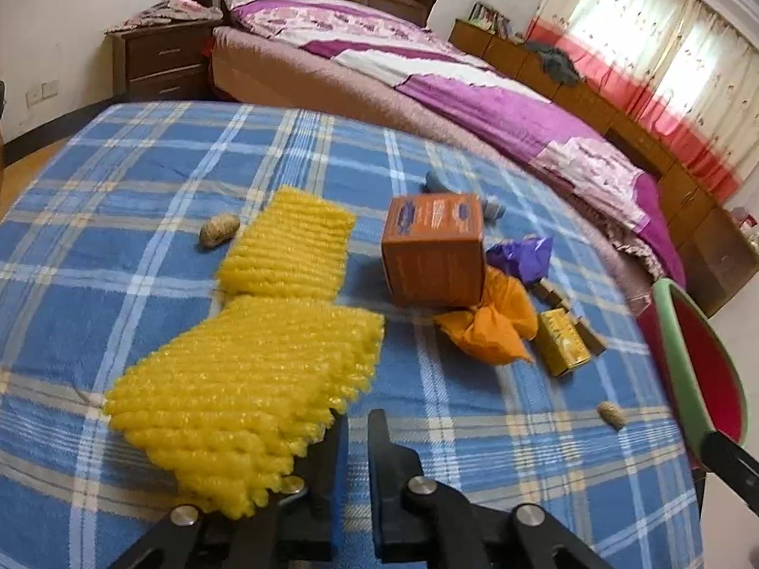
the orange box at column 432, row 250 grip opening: 1.9 in.
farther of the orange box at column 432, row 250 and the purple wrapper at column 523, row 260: The purple wrapper.
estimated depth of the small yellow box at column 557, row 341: 7.4 in.
